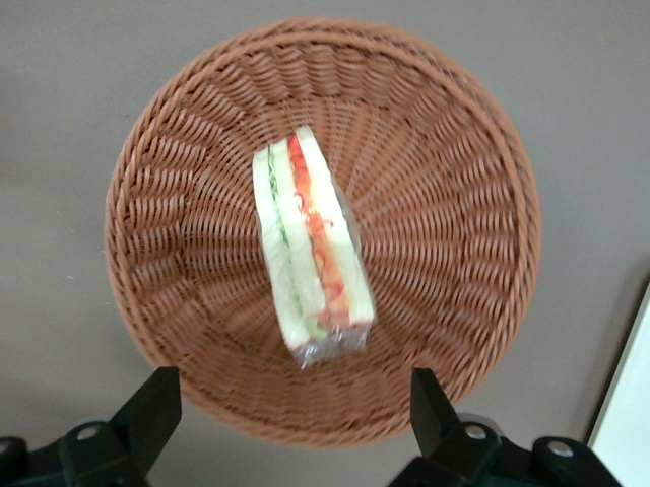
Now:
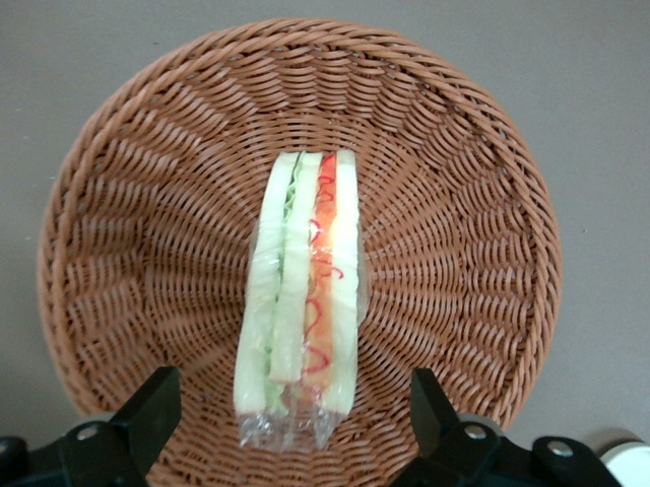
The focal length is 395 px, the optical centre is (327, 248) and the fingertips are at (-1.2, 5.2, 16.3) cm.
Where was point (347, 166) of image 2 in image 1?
[309, 140]
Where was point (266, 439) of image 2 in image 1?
[317, 359]
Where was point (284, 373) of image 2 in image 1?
[311, 307]
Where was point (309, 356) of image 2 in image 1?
[327, 291]
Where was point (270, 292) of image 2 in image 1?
[282, 257]
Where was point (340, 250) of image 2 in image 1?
[324, 206]
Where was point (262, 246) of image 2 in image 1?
[265, 228]
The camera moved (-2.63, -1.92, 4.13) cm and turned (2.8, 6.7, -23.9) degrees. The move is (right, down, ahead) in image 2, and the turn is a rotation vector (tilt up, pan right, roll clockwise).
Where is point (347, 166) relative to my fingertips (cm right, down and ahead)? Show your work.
In image 1: (309, 140)
Lens distortion: small
Corrected for the turn = (309, 140) rotated by (-2.8, -6.7, 23.9) degrees = (305, 152)
Shift in x = 305 − 347 = -42 px
Pixels from centre = 305 − 327 = -22 px
Depth = (focal length × move right − pixels from centre × move ahead) ÷ shift = (395 × (-2.63) − (-22) × 4.13) ÷ (-42) = (-1038.85 − (-90.86)) ÷ (-42) = -947.99 ÷ (-42) = 22.6 cm
Right of the camera = (x − centre x) × depth ÷ focal length = (347 − 327) × 22.6 ÷ 395 = 1.1 cm
Down from the camera = (y − centre y) × depth ÷ focal length = (166 − 248) × 22.6 ÷ 395 = -4.7 cm
From the fingertips = (right, down, depth) − fingertips = (1.1, -4.7, 22.6) − (-1.2, 5.2, 16.3) = (2.3, -9.9, 6.3) cm
Would closing now pinch that exact spot? no
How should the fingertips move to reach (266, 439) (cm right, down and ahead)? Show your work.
In image 1: (317, 359)
Lens distortion: small
Corrected for the turn = (317, 359) rotated by (-2.8, -6.7, 23.9) degrees = (221, 358)
Shift in y = 358 − 439 = -81 px
Pixels from centre = 358 − 248 = 110 px
Depth = (focal length × move down − pixels from centre × move ahead) ÷ shift = (395 × (-1.92) − 110 × 4.13) ÷ (-81) = (-758.4 − 454.3) ÷ (-81) = -1212.7 ÷ (-81) = 15.0 cm
Right of the camera = (x − centre x) × depth ÷ focal length = (266 − 327) × 15.0 ÷ 395 = -2.3 cm
Down from the camera = (y − centre y) × depth ÷ focal length = (439 − 248) × 15.0 ÷ 395 = 7.3 cm
From the fingertips = (right, down, depth) − fingertips = (-2.3, 7.3, 15.0) − (-1.2, 5.2, 16.3) = (-1.1, 2.1, -1.3) cm
Would closing now pinch that exact spot? maybe
